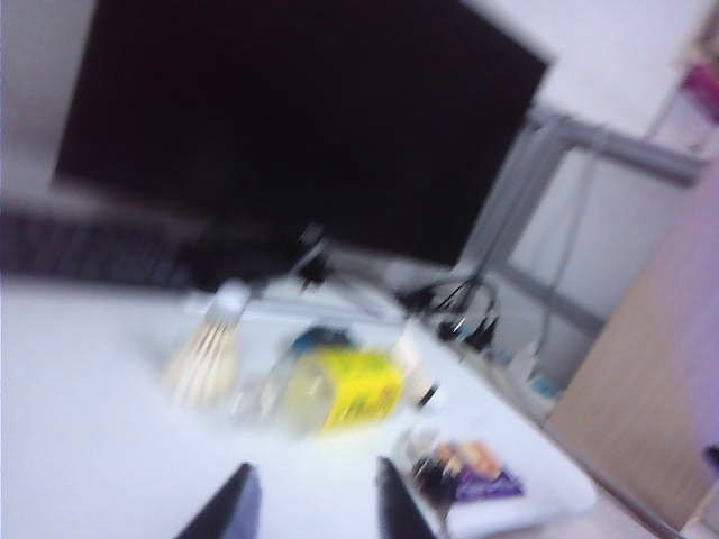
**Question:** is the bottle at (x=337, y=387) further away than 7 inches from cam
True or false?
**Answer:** true

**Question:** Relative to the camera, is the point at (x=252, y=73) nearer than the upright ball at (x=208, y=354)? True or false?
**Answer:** false

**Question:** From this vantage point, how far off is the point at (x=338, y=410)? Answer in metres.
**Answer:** Roughly 0.416 metres from the viewpoint.

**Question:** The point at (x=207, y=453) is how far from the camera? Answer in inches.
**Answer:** That's 14.3 inches.

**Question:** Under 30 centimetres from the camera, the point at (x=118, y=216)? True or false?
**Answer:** false

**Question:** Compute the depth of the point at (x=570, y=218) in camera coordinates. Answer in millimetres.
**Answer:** Maybe 935 millimetres.

